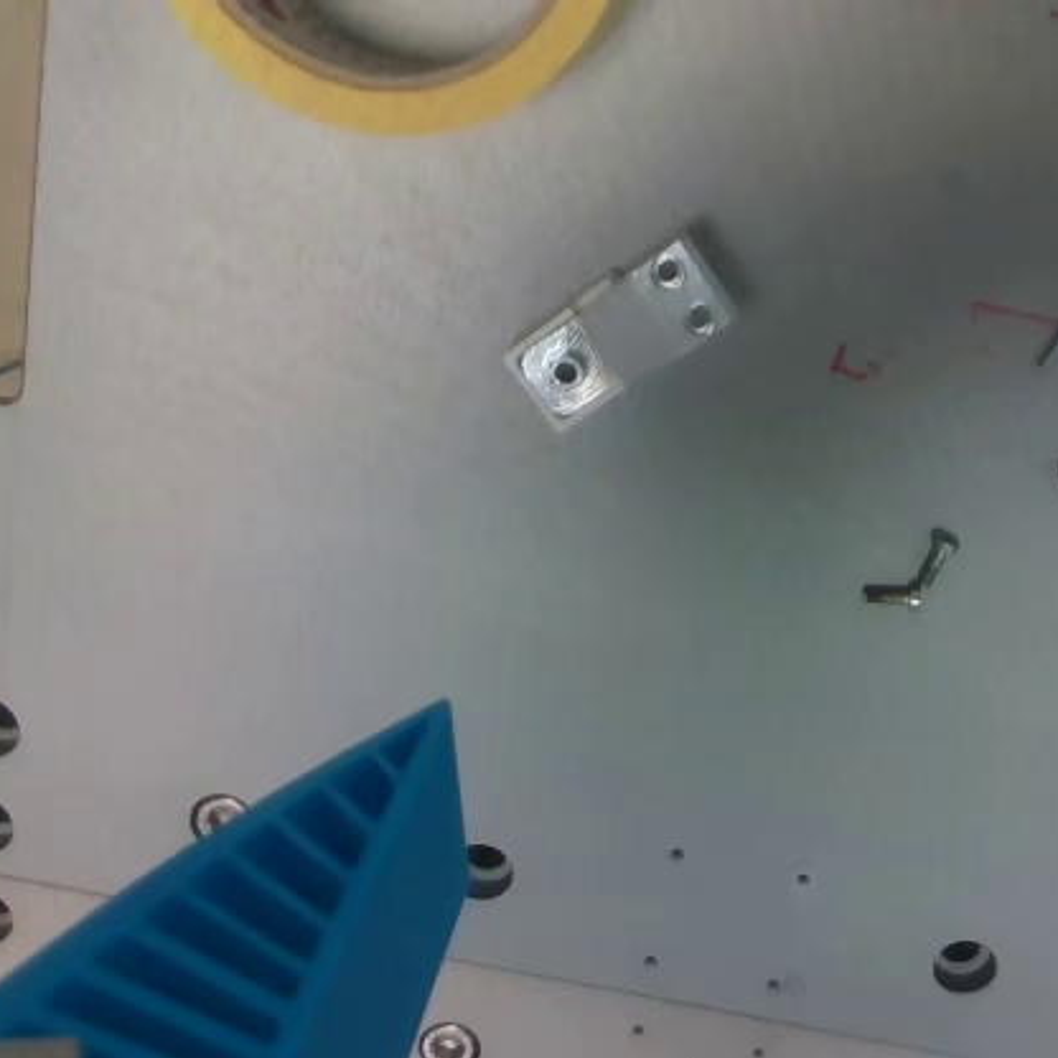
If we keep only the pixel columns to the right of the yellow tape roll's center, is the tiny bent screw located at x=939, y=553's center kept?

yes

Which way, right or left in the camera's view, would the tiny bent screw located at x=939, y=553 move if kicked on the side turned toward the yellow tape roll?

right

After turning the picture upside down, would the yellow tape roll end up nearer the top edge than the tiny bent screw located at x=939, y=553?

no

